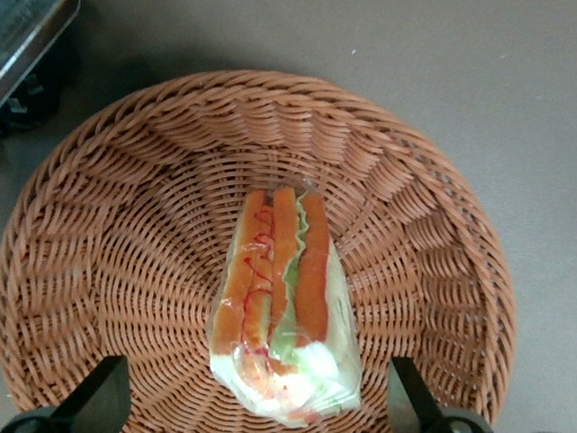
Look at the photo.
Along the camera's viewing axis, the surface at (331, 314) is 0.18 m out.
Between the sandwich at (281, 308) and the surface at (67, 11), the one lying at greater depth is the surface at (67, 11).
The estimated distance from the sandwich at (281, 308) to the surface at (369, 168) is 0.11 m.
